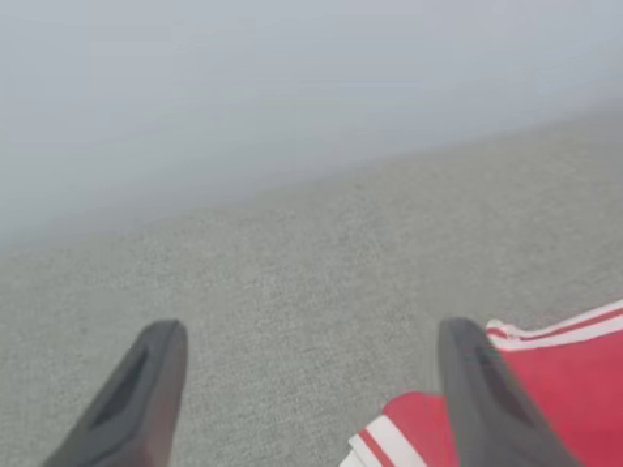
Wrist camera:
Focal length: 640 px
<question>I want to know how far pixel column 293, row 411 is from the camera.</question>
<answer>Roughly 26.0 centimeters</answer>
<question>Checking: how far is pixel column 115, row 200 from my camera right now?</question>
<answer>Roughly 53.1 centimeters</answer>
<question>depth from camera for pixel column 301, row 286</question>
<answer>Roughly 32.0 centimeters</answer>
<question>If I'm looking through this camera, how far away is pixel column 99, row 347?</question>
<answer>Roughly 30.2 centimeters</answer>
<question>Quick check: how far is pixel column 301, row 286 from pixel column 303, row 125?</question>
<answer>Roughly 24.7 centimeters</answer>
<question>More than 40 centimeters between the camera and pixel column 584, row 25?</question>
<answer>Yes</answer>
